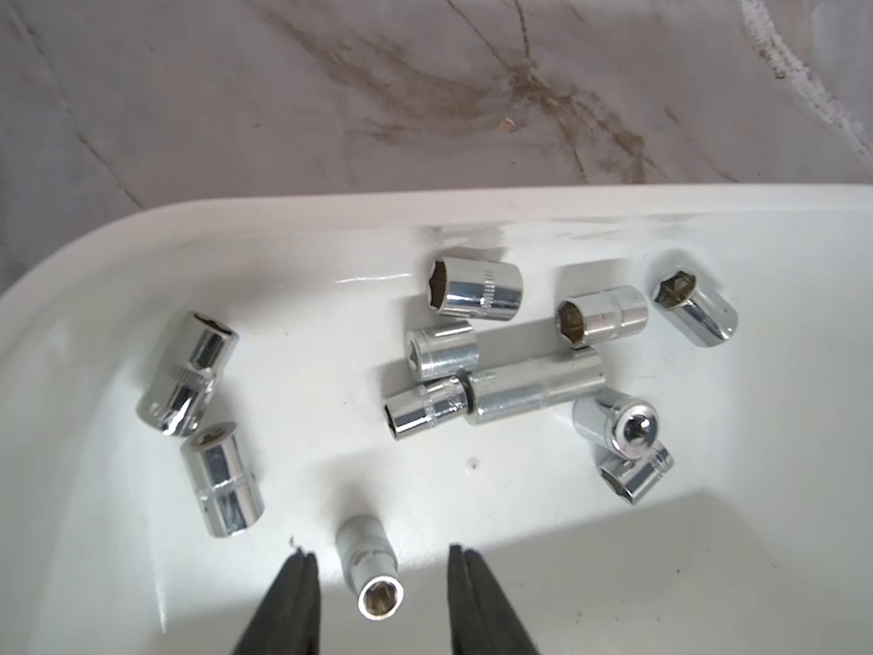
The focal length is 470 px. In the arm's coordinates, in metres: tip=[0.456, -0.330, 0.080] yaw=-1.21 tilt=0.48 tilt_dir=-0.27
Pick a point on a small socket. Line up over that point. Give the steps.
Small socket: pixel (372, 570)
Spot straight below the gripper: (336, 464)
Error right in the picture ≈ 0.005 m
Error up in the picture ≈ -0.022 m
Picture right, in the arm's axes = (cos(yaw), sin(yaw)) = (cos(-1.21), sin(-1.21)) = (0.353, -0.936)
Picture up, in the arm's axes = (-sin(yaw), cos(yaw)) = (0.936, 0.353)
Move = error right × picture right + error up × picture up = 0.005 × (0.353, -0.936) + (-0.022) × (0.936, 0.353) = (-0.019, -0.012) m
Goal = tip + move = (0.456, -0.330) + (-0.019, -0.012) = (0.437, -0.342) m
Length of the move = √((-0.019)² + (-0.012)²) = 0.022 m
Lined up already (within 0.02 m)? 0.022 ≥ 0.02, so no
